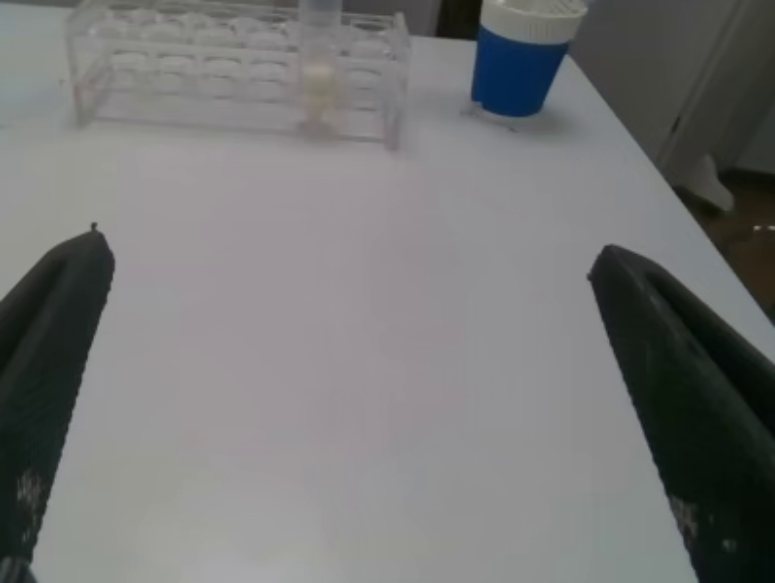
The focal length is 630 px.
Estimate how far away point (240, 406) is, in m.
0.283
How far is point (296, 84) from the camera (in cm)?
47.1
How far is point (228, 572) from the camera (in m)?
0.227
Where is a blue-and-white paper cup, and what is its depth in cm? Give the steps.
Location: (530, 14)
Edges: (477, 45), (564, 56)
Span in the image = √((564 - 477)² + (56 - 45)²) = 88 px
Actual span ≈ 6.5 cm
Distance from the camera = focal length × actual span / span in the image = 630 × 6.5 / 88 = 46.5 cm
